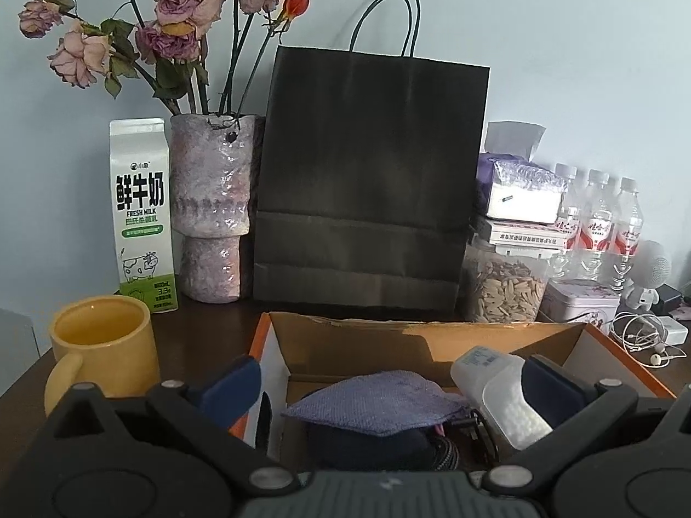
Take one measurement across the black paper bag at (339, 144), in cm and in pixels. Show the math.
Real size ≈ 24.6 cm
Opposite edges: (265, 136), (476, 160)
Size in the image = √((476 - 265)² + (160 - 136)²) = 212 px
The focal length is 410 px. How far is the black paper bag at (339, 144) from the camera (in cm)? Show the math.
Distance = focal length · real size / size in the image = 410 · 24.6 / 212 = 47.6 cm
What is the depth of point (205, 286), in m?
0.487
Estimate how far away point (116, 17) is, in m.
0.440
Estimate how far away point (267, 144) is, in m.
0.446
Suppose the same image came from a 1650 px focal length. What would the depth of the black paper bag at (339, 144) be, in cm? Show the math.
Distance = focal length · real size / size in the image = 1650 · 24.6 / 212 = 191.5 cm
